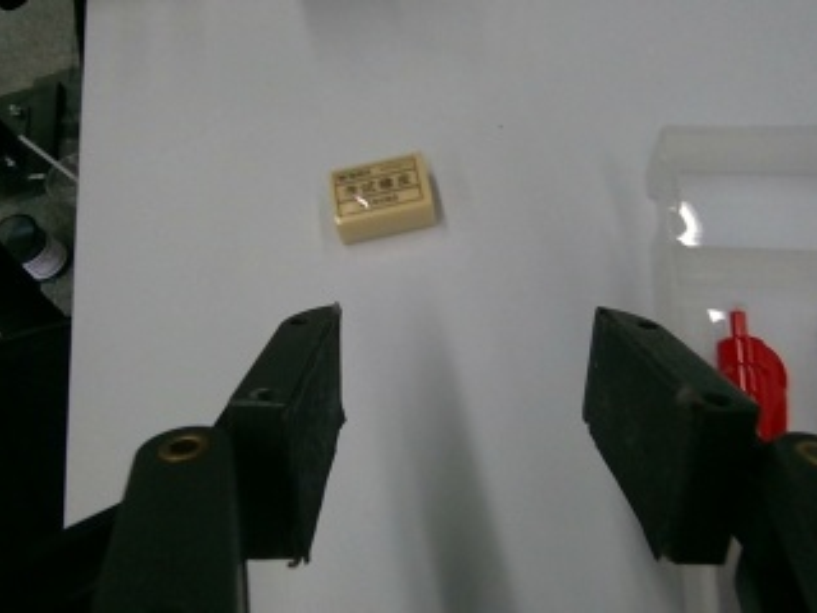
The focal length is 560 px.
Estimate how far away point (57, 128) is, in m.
1.23
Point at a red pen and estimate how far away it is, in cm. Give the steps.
Pixel: (751, 363)
Opposite edges: (731, 332), (785, 422)
Apparent size = √((785 − 731)² + (422 − 332)²) = 105 px
Actual size ≈ 2.6 cm
Depth = focal length × actual size ÷ apparent size = 560 × 2.6 ÷ 105 = 13.9 cm
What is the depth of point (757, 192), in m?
0.18
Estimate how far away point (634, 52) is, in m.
0.21
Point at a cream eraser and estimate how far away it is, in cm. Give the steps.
Pixel: (381, 195)
Opposite edges: (334, 208), (429, 187)
Apparent size = √((429 − 334)² + (208 − 187)²) = 97 px
Actual size ≈ 3.1 cm
Depth = focal length × actual size ÷ apparent size = 560 × 3.1 ÷ 97 = 17.9 cm
